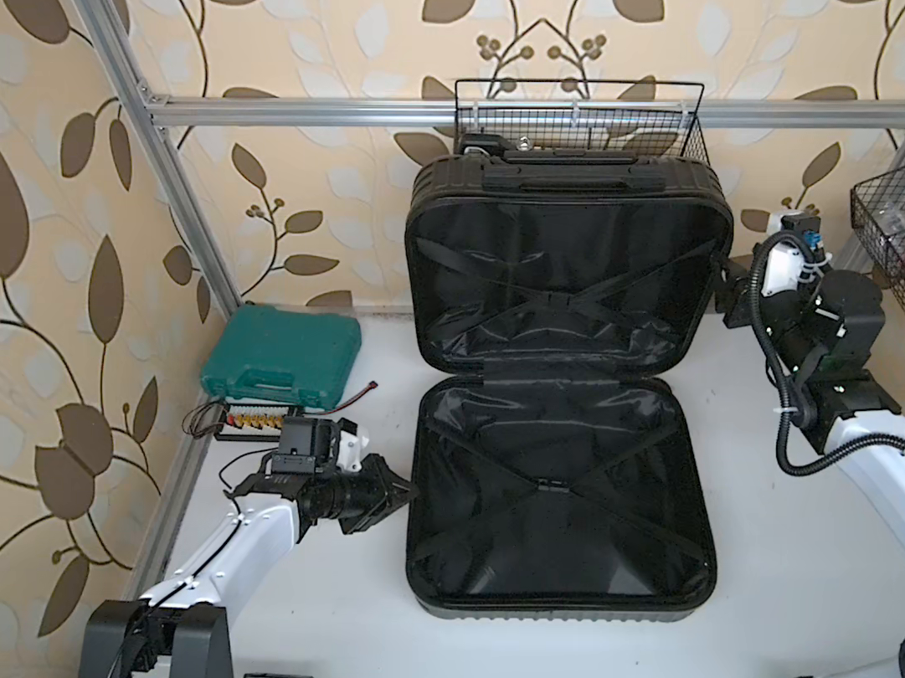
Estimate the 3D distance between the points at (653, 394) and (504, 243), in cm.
35.1
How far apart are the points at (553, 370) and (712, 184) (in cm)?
39.5
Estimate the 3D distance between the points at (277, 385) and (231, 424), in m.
0.104
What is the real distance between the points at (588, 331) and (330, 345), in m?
0.465
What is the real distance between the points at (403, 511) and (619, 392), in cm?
40.5
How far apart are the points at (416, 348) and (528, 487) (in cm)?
27.6
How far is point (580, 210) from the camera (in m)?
0.826
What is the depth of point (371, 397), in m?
1.109
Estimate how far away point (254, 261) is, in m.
1.202
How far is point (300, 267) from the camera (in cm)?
120.3
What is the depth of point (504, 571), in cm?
88.5
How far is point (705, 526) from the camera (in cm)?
84.3
